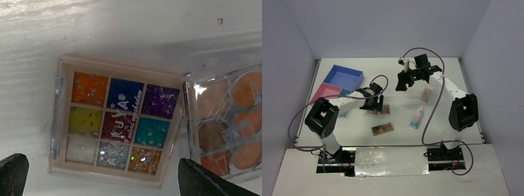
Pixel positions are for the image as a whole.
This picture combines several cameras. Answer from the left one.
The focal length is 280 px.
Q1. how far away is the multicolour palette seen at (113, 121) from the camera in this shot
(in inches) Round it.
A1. approx. 6 in

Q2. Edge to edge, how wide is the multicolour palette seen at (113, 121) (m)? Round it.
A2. approx. 0.07 m

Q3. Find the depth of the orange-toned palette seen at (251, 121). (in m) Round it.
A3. approx. 0.15 m

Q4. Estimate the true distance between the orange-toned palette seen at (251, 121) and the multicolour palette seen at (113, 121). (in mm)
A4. approx. 75 mm

